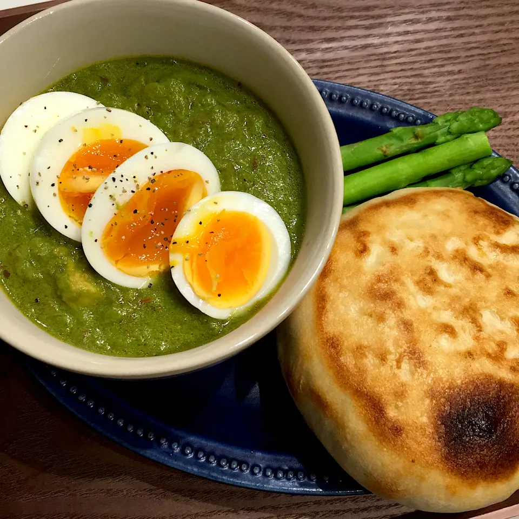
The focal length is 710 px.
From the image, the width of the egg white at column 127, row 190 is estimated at 1.5 inches.
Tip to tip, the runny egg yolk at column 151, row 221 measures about 1.6 inches.
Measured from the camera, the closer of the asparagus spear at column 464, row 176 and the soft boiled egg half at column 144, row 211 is the soft boiled egg half.
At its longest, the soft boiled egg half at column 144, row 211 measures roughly 2.1 inches.
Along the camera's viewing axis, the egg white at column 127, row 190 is 9.4 inches out.
